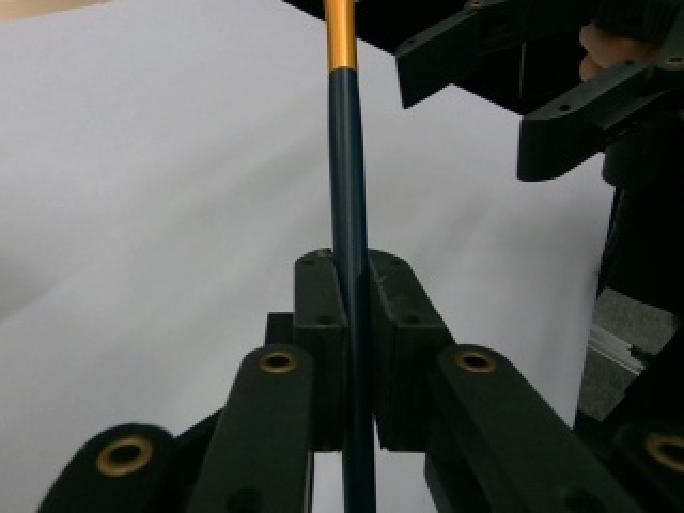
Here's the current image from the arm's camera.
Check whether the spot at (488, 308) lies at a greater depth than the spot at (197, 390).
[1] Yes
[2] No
1
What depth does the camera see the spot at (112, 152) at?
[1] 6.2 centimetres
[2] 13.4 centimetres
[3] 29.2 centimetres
3
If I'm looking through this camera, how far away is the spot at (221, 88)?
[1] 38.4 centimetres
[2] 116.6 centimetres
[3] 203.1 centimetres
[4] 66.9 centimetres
1
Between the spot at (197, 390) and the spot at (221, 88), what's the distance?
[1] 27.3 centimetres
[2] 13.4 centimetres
1
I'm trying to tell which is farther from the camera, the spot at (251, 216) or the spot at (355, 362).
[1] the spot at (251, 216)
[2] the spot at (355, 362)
1
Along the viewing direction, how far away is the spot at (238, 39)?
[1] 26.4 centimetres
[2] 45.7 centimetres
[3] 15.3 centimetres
2
